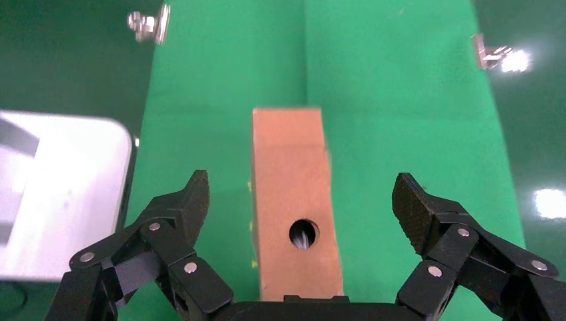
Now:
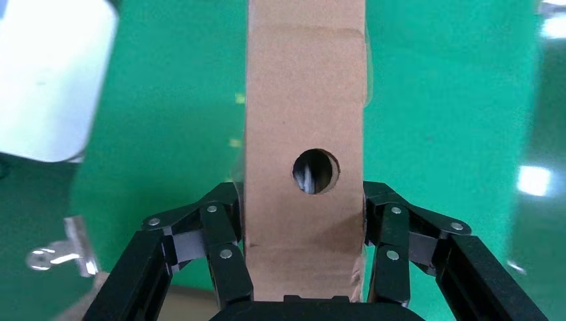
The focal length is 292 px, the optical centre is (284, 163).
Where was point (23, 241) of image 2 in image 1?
out of view
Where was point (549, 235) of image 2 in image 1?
out of view
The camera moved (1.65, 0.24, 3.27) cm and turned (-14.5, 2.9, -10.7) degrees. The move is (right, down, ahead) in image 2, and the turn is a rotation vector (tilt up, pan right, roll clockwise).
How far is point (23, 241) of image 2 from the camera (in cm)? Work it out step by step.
Same point in image 1: out of view, so can't triangulate
Depth by eye ≈ 38.7 cm
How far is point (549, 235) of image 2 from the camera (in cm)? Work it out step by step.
Same point in image 1: out of view, so can't triangulate
Depth by eye ≈ 41.8 cm
